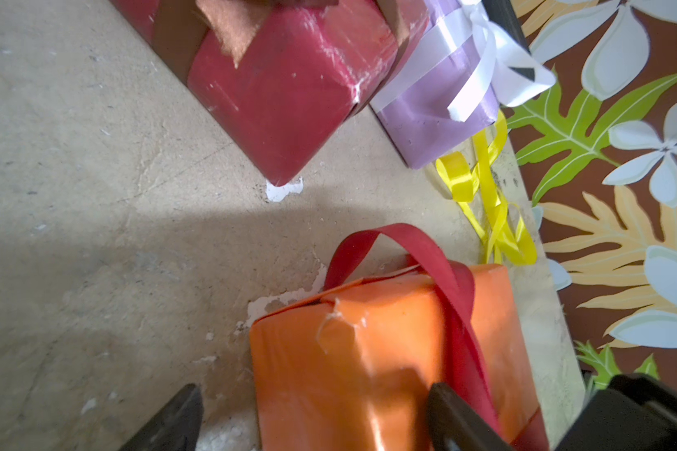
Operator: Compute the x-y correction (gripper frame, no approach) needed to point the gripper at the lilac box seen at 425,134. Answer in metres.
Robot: 0.093 m to the right, 0.059 m up
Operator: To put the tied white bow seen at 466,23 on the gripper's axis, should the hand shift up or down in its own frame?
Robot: up
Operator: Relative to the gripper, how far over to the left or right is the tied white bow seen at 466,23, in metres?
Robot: 0.111 m to the right
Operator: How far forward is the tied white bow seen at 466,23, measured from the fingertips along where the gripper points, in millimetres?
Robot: approximately 192 mm
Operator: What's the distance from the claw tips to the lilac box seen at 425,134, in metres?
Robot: approximately 0.220 m
